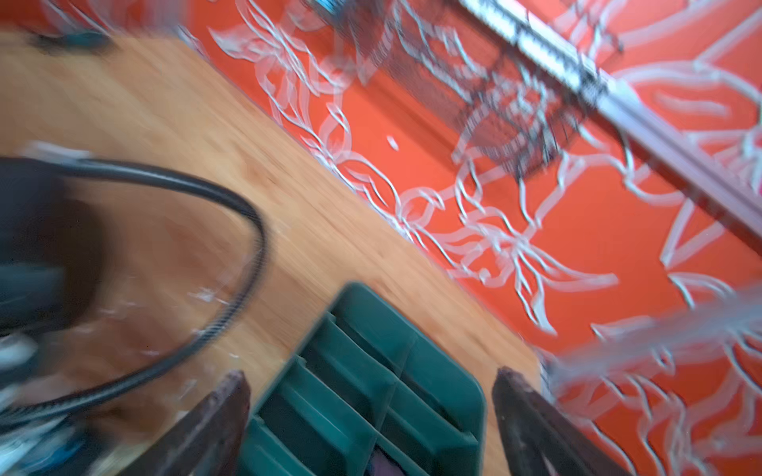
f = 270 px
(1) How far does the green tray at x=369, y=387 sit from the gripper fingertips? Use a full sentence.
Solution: The gap between the jaw tips and the green tray at x=369, y=387 is about 12.3 in.
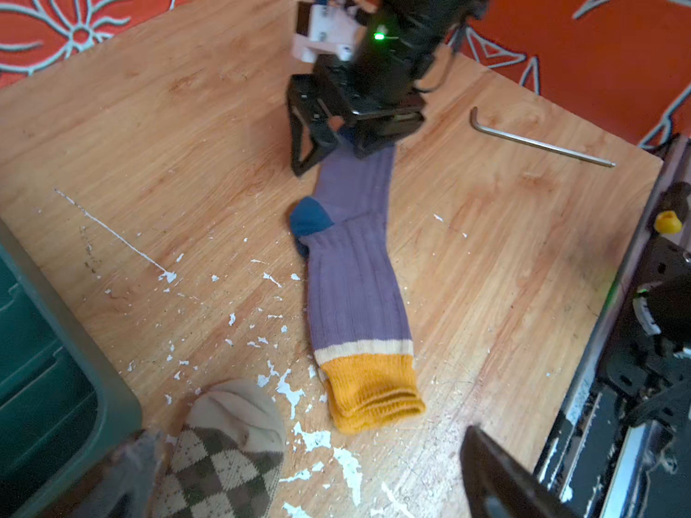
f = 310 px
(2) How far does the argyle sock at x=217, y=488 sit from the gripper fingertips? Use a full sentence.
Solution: The gap between the jaw tips and the argyle sock at x=217, y=488 is about 7.1 in.
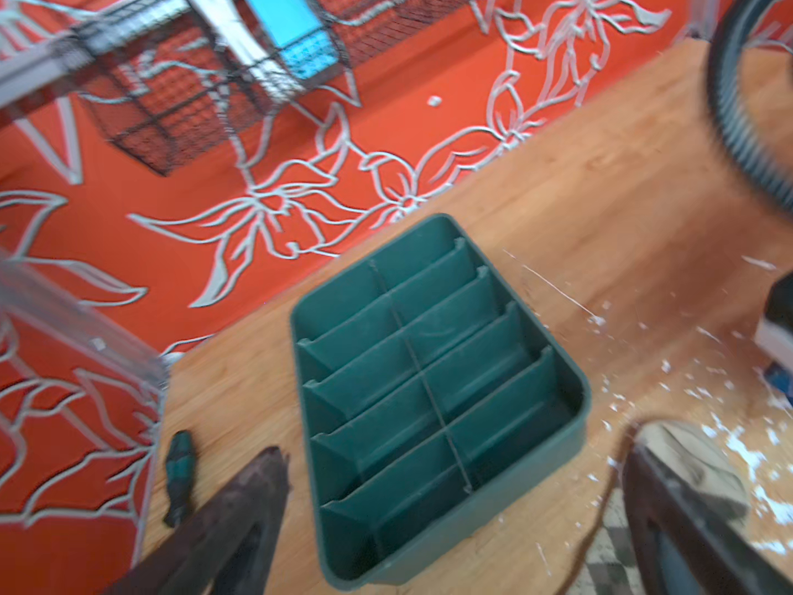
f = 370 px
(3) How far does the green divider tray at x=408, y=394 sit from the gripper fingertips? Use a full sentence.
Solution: The gap between the jaw tips and the green divider tray at x=408, y=394 is about 11.9 in.
